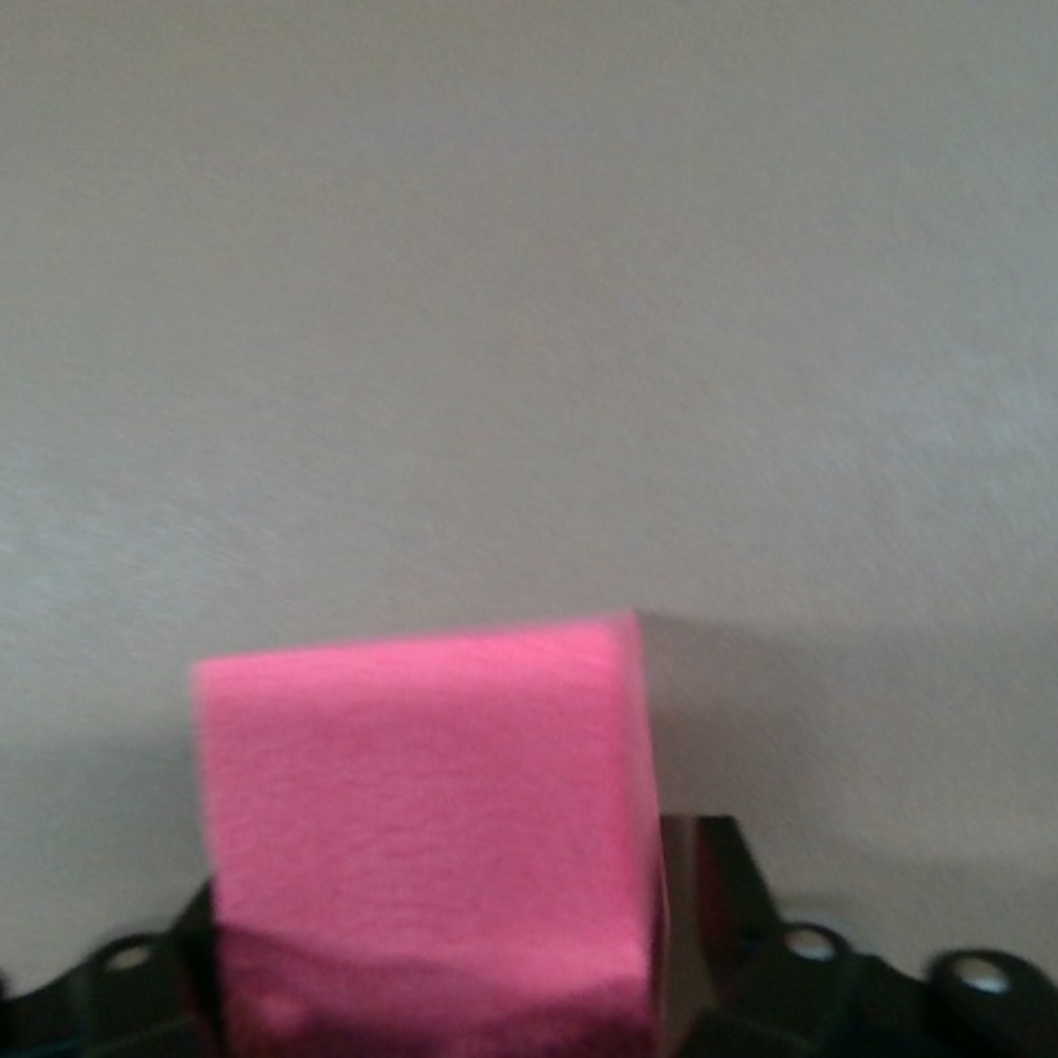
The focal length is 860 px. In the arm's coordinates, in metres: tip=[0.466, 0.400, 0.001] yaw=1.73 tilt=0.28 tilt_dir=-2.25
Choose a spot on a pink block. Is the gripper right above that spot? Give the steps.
Pink block: at (430, 810)
Going straight down, the gripper lands at: (495, 842)
Offset right in the image ≈ 0.002 m
Offset up in the image ≈ 0.016 m
Image right, in the arm's axes = (cos(yaw), sin(yaw)) = (cos(1.73), sin(1.73)) = (-0.159, 0.987)
Image up, in the arm's axes = (-sin(yaw), cos(yaw)) = (-0.987, -0.159)
Move = offset right × image right + offset up × image up = 0.002 × (-0.159, 0.987) + 0.016 × (-0.987, -0.159) = (-0.016, -0.001) m
New position = tip + move = (0.466, 0.400) + (-0.016, -0.001) = (0.450, 0.399) m
Length of the move = √((-0.016)² + (-0.001)²) = 0.016 m
Lined up (within 0.02 m)? 0.016 < 0.02, so yes
